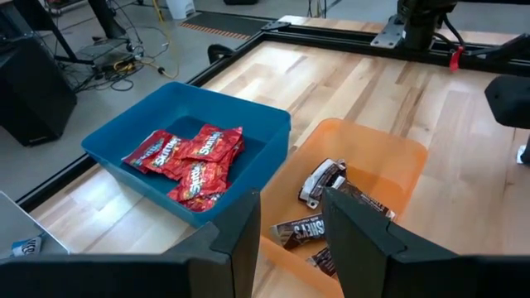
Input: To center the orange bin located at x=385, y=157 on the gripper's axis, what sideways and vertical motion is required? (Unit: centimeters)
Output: The in-plane displacement from the gripper axis to the orange bin located at x=385, y=157 amounts to 13.7 cm to the right and 6.6 cm down.
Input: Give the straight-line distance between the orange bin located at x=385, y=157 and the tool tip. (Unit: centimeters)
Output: 26.4 cm in a straight line.
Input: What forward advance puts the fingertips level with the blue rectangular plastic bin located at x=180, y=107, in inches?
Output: Roughly 15.6 in.
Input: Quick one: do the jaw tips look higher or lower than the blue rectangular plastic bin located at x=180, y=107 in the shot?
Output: The jaw tips are lower in the shot.
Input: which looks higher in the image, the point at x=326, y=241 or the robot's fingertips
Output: The robot's fingertips are higher in the image.
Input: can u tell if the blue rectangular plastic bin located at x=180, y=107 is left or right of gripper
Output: Going by the photo, left.
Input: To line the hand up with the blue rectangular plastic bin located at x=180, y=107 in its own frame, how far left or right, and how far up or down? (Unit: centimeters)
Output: Move the gripper 17.2 cm to the left and 3.7 cm down.
